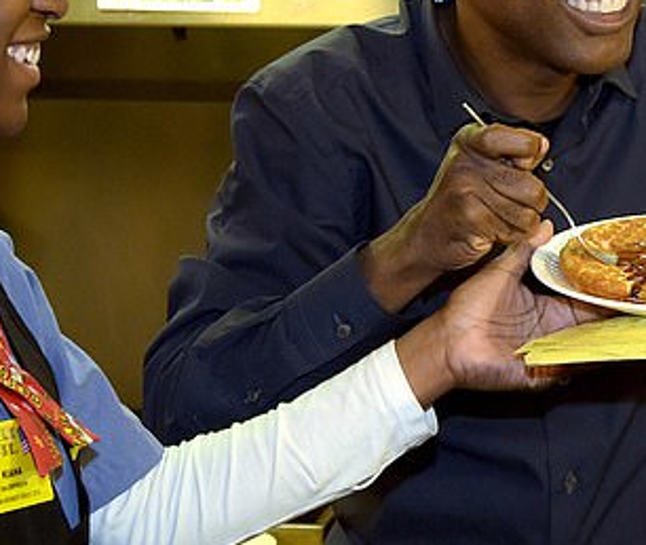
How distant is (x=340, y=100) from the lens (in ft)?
7.25

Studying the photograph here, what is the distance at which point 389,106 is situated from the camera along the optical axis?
2.21 metres

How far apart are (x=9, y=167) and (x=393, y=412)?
6.52 feet

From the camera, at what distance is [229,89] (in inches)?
142

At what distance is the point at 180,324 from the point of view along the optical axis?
2.18 metres

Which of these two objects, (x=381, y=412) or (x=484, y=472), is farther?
(x=484, y=472)

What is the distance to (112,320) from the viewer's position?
3661 millimetres

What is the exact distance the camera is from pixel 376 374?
1.79 meters

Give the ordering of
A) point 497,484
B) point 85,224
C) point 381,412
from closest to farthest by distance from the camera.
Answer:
point 381,412, point 497,484, point 85,224

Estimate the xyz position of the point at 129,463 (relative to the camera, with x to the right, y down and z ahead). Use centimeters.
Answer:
(-17, 17, 180)

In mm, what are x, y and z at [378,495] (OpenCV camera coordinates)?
(60, 238, 2171)

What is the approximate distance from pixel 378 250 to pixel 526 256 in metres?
0.15

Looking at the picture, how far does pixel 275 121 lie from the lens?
2202mm

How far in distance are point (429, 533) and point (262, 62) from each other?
5.27 feet

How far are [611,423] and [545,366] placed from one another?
10.4 inches

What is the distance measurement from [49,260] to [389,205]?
1.57 m

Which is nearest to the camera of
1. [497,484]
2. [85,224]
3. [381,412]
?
[381,412]

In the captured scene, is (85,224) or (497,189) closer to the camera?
(497,189)

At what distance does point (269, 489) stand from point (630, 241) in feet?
1.41

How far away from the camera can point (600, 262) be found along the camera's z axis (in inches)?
73.6

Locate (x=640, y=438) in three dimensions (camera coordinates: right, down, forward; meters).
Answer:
(0.34, 0.18, 2.16)

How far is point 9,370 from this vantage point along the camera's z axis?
1.53 m

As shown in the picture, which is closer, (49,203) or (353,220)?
(353,220)
